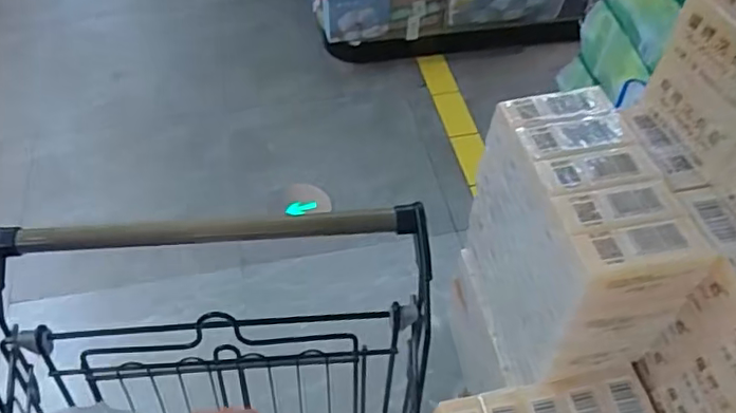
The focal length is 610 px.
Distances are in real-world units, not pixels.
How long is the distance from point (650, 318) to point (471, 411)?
15.3 cm

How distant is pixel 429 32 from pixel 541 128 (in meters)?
1.816

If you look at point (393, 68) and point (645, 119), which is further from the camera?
point (393, 68)

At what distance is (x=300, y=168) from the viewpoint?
203.5cm

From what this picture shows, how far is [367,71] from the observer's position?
2.203 meters

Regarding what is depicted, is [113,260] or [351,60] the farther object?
[351,60]

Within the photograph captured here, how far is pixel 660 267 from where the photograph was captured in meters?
0.394

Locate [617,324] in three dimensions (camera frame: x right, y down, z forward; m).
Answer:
(0.180, 0.086, 0.447)

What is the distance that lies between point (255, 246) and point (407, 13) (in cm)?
101.8

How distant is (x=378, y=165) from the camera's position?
2.040 meters

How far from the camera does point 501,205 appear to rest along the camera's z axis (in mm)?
516

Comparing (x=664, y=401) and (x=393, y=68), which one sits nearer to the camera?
(x=664, y=401)

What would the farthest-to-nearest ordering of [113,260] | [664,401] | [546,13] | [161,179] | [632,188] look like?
[546,13], [161,179], [113,260], [664,401], [632,188]

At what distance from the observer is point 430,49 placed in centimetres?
222.4

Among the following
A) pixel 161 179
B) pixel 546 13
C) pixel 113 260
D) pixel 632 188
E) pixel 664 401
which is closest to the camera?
pixel 632 188

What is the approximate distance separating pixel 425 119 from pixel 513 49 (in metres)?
0.498

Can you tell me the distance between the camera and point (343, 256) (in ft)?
5.312

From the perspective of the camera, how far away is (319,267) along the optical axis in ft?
5.324

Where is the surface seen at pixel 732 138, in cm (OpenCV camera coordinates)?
(24.4, -4.5, 41.4)

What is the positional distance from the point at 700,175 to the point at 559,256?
12.2 centimetres

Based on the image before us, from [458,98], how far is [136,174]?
1.112m

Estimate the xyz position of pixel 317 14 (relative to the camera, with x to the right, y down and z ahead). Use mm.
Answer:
(-178, -678, 2125)

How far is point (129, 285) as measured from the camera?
5.140 feet
